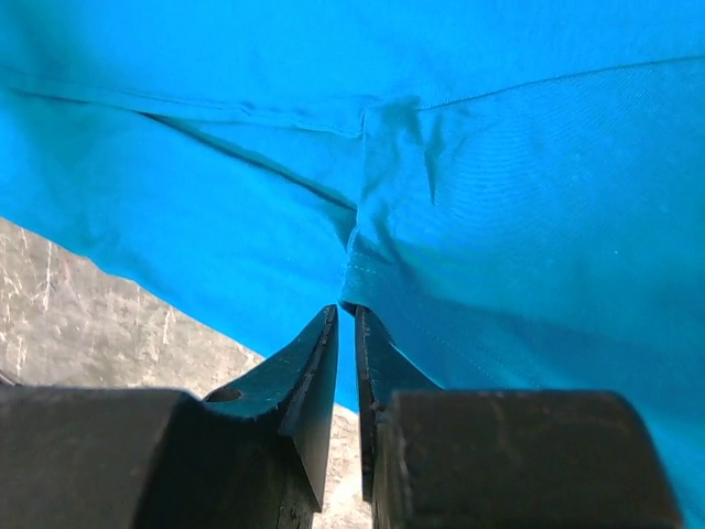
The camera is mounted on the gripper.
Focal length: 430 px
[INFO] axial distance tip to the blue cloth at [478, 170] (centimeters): 4
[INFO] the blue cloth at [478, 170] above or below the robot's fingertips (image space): above
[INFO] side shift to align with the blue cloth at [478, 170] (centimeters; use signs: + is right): 5
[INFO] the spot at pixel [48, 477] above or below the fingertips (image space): below
